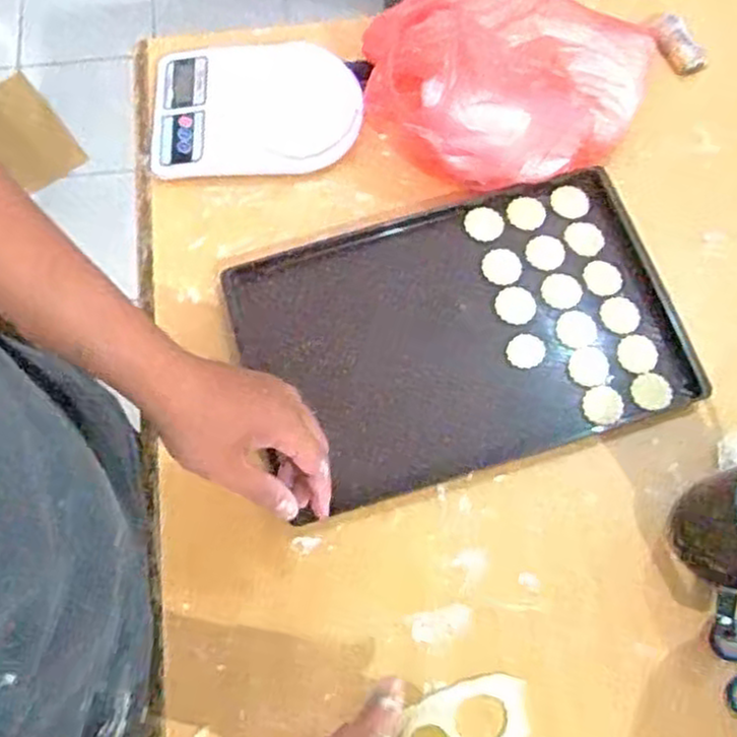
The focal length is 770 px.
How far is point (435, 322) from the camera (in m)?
0.68
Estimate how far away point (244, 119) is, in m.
0.73
